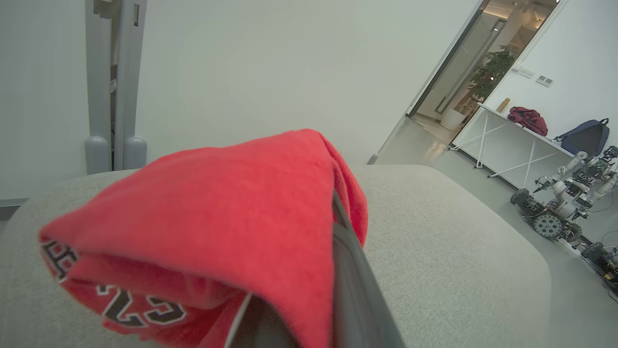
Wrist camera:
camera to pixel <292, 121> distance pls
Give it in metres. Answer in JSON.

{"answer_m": 0.72}

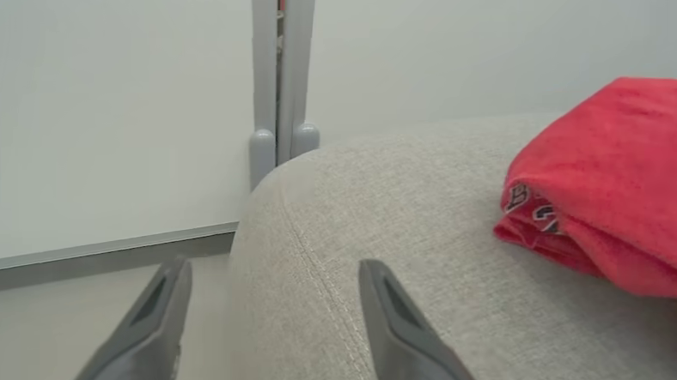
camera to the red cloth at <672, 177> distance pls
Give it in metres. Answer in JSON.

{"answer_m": 0.19}

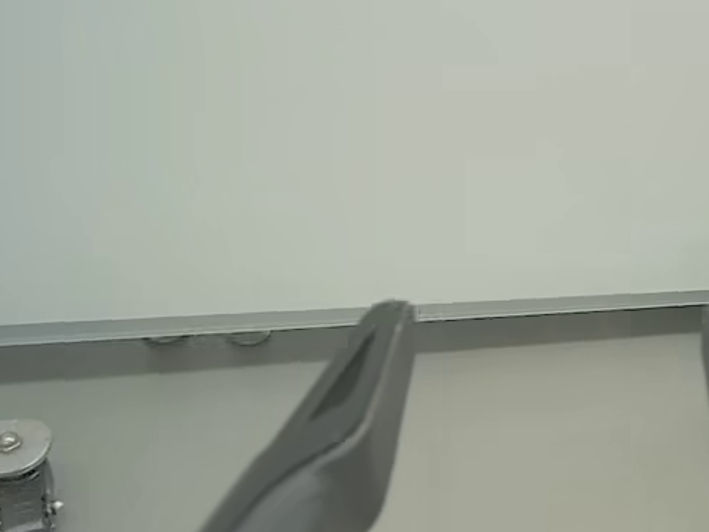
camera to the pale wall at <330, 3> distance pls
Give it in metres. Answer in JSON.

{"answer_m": 0.53}

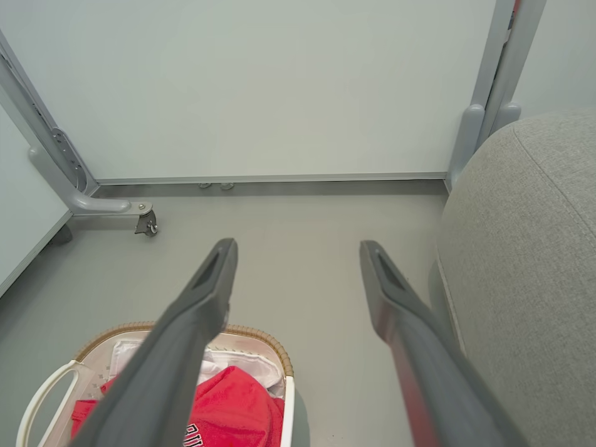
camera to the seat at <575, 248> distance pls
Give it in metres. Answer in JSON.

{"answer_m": 0.24}

